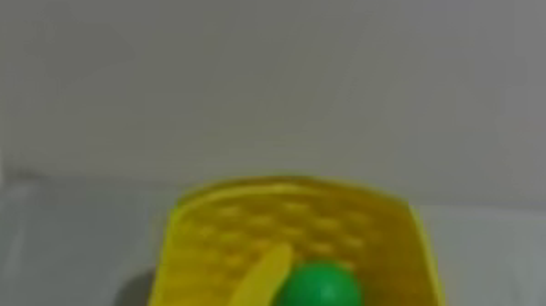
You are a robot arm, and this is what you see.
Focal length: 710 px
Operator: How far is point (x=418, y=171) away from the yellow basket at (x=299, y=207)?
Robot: 21.6 centimetres.
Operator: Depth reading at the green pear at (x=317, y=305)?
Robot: 50.2 centimetres.
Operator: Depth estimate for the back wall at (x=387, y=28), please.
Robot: 66.7 centimetres.
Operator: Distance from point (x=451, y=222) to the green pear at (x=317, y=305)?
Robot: 25.9 centimetres.
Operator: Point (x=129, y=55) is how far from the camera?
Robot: 70.3 centimetres.
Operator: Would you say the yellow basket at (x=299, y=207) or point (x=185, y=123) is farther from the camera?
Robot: Point (x=185, y=123).
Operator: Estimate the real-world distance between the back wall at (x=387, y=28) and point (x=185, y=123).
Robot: 22.8 centimetres.
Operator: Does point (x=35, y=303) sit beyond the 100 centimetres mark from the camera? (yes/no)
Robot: No.
